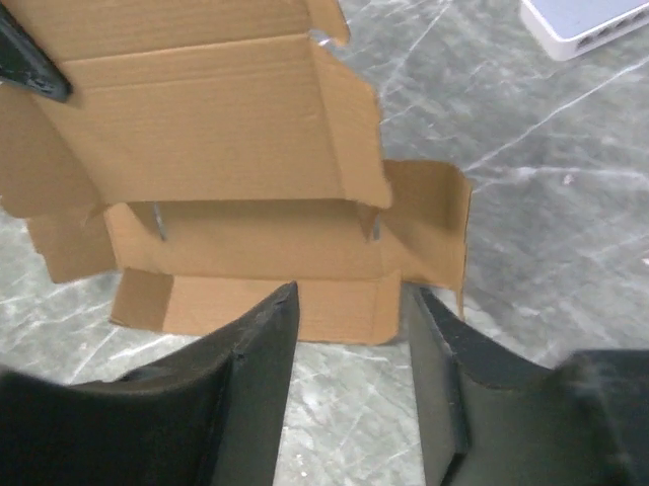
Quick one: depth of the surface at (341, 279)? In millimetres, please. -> About 327 millimetres from the camera.
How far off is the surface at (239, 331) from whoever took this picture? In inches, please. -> 4.1 inches from the camera.
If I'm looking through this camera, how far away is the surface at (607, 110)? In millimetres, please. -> That's 310 millimetres.
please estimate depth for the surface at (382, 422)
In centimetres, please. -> 28.6 centimetres or so.
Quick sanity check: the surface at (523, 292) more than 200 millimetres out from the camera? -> yes
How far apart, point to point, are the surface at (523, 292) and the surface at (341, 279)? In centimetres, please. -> approx 12.9 centimetres
